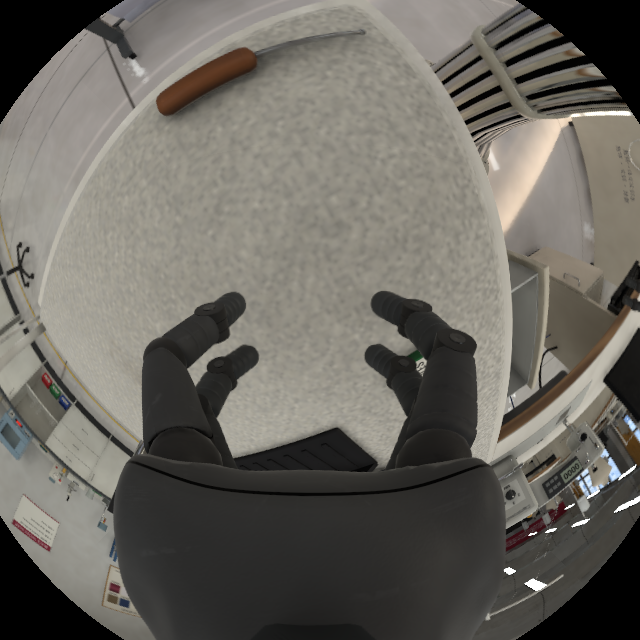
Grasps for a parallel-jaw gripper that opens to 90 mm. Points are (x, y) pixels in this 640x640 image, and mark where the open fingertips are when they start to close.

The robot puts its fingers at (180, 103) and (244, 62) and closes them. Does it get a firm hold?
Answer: No

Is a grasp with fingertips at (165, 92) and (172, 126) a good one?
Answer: No

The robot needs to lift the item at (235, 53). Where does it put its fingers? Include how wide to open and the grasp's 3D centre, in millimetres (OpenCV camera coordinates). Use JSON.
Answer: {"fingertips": [[207, 59], [215, 108]], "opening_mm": 56, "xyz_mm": [-79, -172, 83]}

